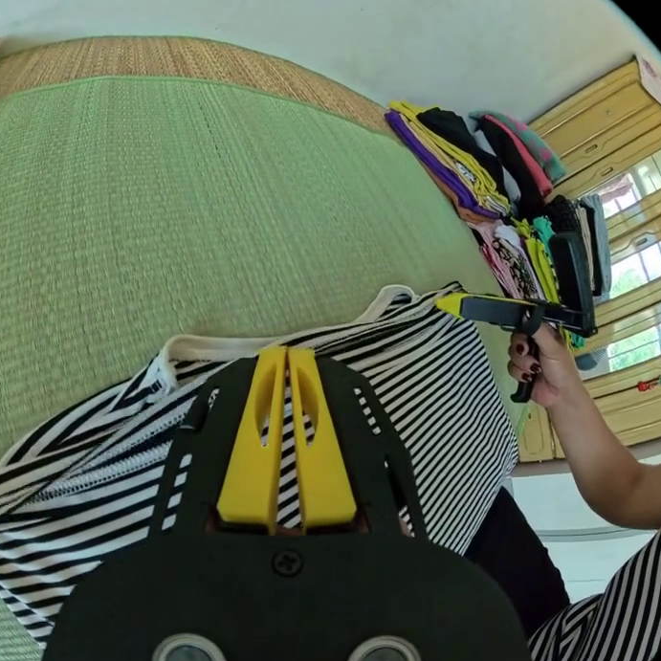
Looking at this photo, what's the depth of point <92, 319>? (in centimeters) 17.5 centimeters.
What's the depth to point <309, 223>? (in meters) 0.385 meters.
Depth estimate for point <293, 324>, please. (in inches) 12.0 inches.
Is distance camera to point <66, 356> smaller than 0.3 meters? Yes.
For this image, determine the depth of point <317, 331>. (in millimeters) 309 millimeters.
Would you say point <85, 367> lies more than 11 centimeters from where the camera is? Yes.
